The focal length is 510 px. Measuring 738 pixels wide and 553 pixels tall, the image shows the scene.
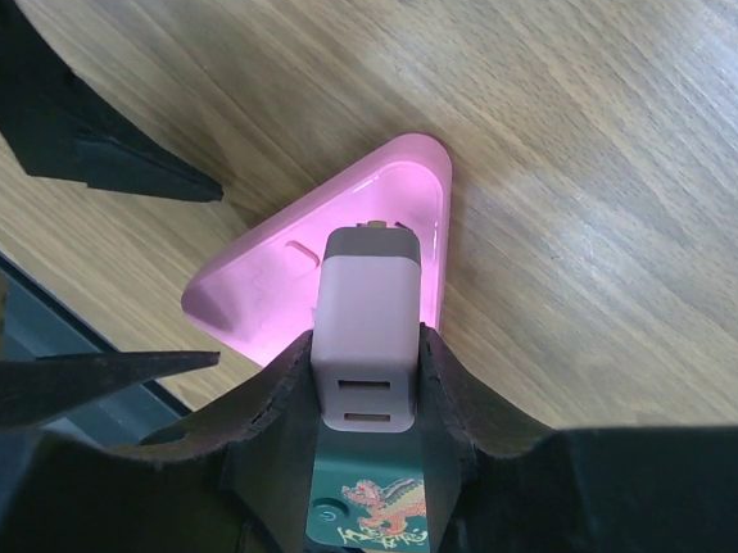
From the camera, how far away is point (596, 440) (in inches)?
1.30

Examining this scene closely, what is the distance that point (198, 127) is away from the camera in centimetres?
24.1

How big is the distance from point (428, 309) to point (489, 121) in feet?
0.250

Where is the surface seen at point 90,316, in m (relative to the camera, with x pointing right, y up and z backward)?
(-0.199, -0.028, -0.367)

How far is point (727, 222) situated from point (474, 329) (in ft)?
0.366

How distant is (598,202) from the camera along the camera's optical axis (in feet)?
0.613

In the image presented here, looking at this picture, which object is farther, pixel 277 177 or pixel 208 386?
pixel 208 386

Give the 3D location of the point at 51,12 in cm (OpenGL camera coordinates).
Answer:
(-14.8, 12.4, -23.9)

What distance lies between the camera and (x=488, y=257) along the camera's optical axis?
0.218 m

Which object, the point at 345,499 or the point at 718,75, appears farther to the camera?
the point at 345,499

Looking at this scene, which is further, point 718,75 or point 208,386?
point 208,386

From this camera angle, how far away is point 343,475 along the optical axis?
0.182 m

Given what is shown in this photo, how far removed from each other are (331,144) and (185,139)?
80 millimetres

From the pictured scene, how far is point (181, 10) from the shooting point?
0.698 ft

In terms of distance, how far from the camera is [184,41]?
220 millimetres

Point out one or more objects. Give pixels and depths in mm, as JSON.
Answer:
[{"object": "green cube", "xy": [366, 513], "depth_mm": 191}, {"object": "strip", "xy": [263, 293], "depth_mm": 219}, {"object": "pale pink charger plug", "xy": [369, 334], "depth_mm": 122}]

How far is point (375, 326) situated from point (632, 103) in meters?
0.120

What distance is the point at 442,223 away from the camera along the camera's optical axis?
18.4cm
